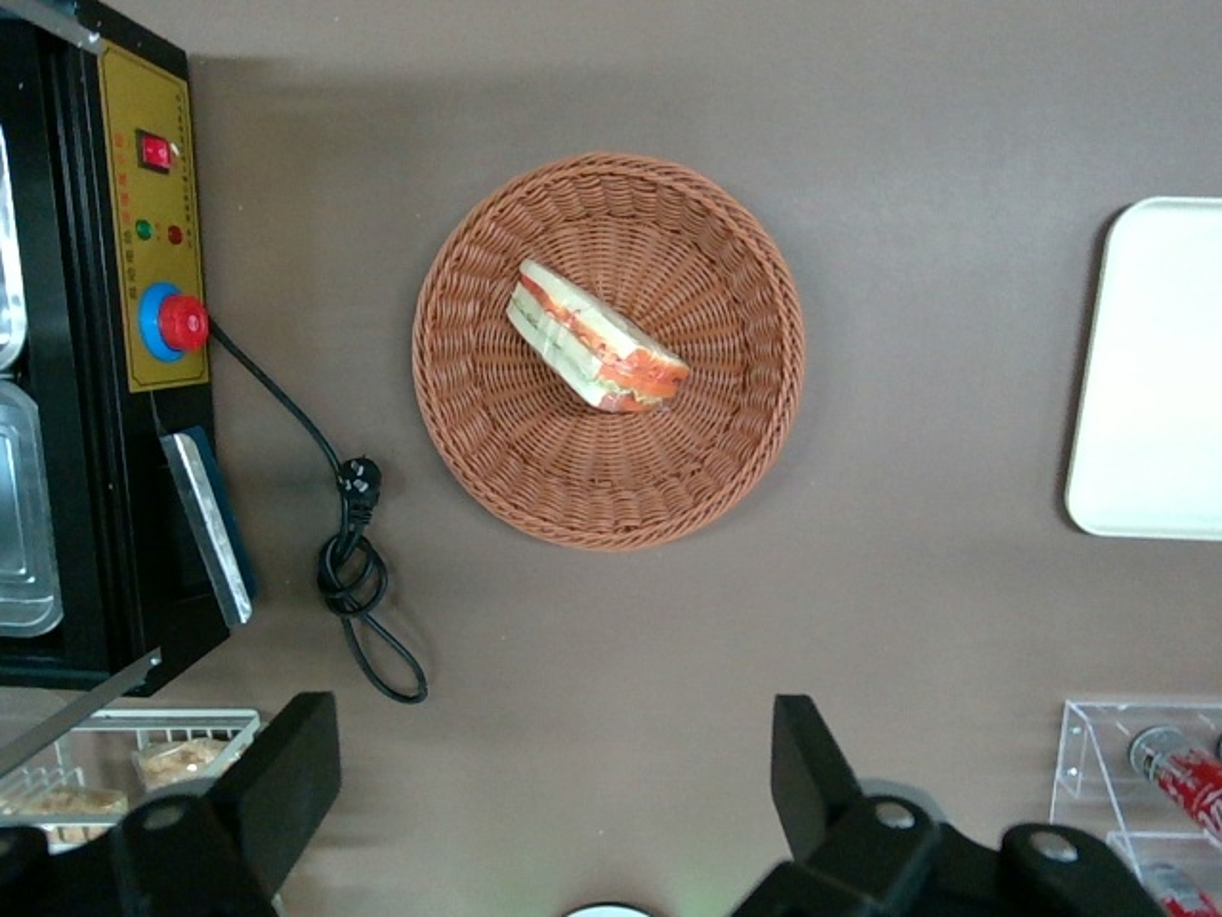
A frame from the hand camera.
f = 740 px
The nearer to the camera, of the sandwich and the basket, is the sandwich.
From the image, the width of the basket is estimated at 295 millimetres.
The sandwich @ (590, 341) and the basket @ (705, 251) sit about 141 millimetres from each other.
